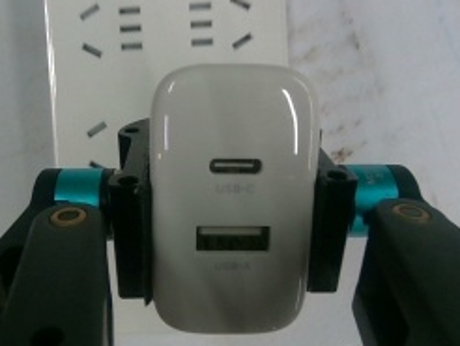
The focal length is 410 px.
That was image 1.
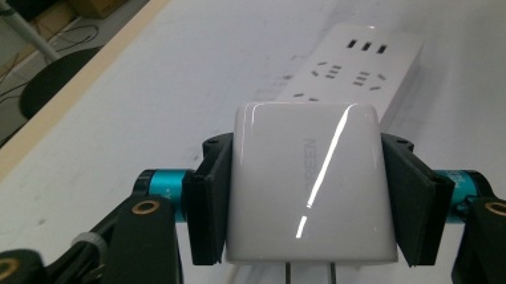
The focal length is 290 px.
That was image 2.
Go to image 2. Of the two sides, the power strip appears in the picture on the right.
